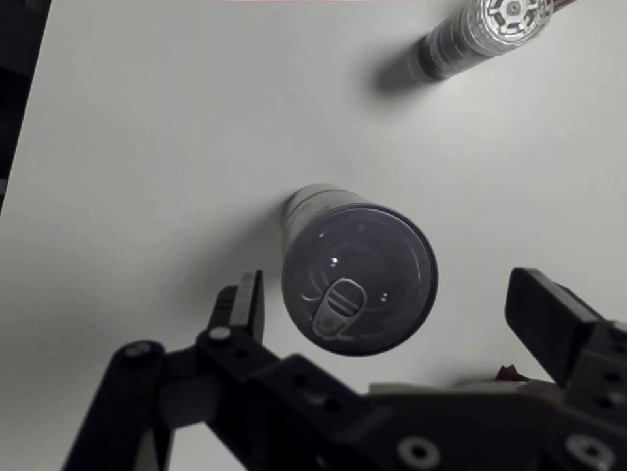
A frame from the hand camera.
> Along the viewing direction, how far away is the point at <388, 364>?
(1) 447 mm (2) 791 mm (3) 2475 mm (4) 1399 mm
1
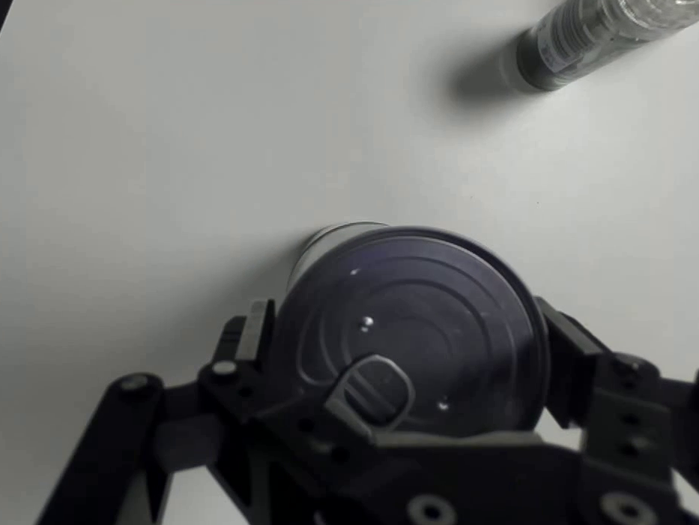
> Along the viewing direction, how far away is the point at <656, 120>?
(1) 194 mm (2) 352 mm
2
